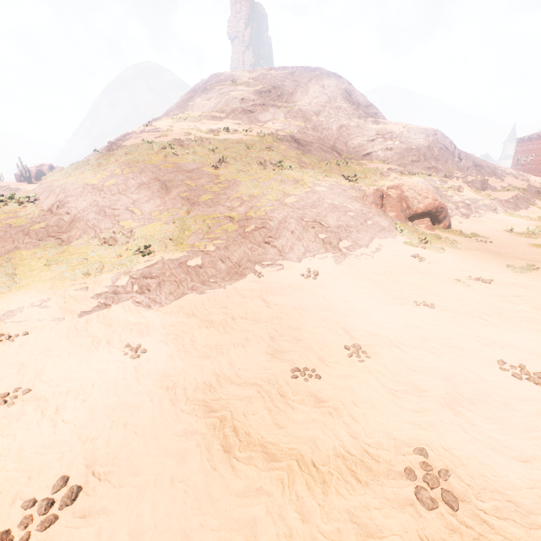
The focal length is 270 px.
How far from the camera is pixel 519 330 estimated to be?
695 cm

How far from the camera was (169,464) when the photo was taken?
12.7 ft

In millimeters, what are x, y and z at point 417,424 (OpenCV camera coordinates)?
(2404, 2529, 4434)

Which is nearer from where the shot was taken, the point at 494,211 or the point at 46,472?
the point at 46,472

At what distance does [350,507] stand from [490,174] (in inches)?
1989

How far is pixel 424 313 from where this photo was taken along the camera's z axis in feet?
26.1

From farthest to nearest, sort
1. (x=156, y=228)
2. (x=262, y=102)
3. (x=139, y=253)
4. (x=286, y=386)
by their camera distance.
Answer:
(x=262, y=102) → (x=156, y=228) → (x=139, y=253) → (x=286, y=386)

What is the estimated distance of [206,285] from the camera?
31.2 ft

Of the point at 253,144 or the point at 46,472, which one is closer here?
the point at 46,472

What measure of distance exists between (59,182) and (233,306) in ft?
35.5

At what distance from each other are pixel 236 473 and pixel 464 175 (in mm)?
36436

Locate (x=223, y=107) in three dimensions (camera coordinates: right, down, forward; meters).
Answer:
(-6.21, -21.54, 35.81)

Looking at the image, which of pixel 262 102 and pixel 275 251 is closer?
pixel 275 251

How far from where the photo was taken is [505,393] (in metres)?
4.98

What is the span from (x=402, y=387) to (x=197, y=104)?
45.1 meters

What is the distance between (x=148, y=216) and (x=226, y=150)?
31.9 feet

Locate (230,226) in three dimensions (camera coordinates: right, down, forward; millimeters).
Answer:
(-1765, -1914, 11891)

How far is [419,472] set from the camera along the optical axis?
146 inches

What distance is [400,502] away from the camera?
3.39m

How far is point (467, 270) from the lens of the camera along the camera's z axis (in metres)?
11.2

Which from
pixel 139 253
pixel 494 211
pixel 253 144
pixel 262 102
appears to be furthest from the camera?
pixel 262 102

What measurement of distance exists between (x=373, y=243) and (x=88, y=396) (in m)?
12.2

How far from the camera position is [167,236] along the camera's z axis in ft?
35.2
